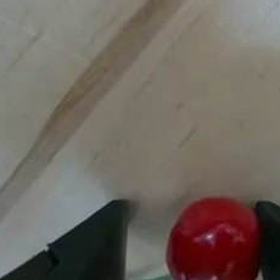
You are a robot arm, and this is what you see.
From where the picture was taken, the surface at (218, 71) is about 3.6 in away.
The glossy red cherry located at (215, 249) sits 3.5 in from the camera.
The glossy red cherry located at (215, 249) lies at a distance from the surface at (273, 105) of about 1.5 in.
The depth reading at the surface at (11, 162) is 4.1 in.
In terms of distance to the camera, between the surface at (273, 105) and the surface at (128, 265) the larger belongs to the surface at (128, 265).
